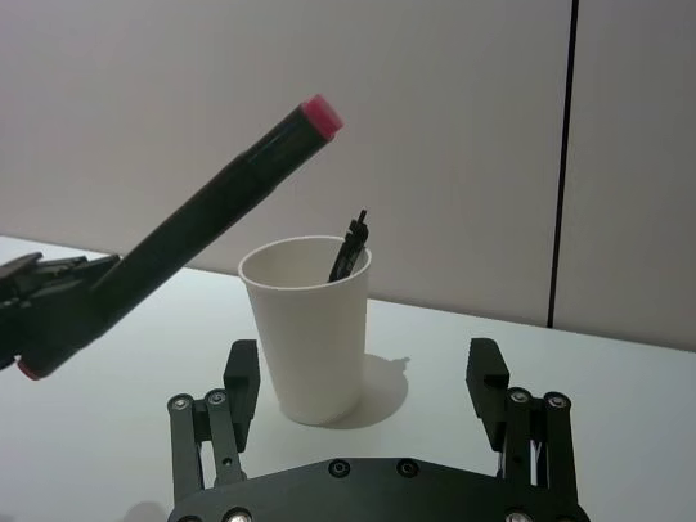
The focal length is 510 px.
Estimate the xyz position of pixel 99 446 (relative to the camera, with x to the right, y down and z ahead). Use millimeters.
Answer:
(-173, 130, 348)

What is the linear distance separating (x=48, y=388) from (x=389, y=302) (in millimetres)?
317

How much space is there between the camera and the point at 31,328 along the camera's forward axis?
0.564 feet

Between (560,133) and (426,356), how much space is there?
206mm

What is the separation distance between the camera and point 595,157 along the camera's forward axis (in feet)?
1.27

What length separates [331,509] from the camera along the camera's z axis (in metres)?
0.11

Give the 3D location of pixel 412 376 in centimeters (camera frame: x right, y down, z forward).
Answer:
(5.0, 9.0, 40.2)

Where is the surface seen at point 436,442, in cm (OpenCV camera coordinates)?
(5.8, 11.9, 33.5)

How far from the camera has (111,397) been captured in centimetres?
40.0

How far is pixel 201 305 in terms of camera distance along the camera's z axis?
0.54 meters

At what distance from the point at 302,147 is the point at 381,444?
25.0 cm

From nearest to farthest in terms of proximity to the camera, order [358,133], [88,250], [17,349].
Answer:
[17,349]
[358,133]
[88,250]

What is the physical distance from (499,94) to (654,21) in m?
0.11

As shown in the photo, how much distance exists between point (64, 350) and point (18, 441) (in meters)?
0.25

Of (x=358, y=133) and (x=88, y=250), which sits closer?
(x=358, y=133)

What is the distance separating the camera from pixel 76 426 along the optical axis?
1.215 feet

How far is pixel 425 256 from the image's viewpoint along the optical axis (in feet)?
1.59

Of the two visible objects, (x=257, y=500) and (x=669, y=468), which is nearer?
(x=257, y=500)

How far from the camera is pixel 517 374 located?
393mm

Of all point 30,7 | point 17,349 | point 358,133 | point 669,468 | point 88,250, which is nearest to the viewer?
point 17,349

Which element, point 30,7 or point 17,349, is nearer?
point 17,349

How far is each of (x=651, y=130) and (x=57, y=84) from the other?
64.2 cm

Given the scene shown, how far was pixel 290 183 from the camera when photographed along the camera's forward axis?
1.697 ft
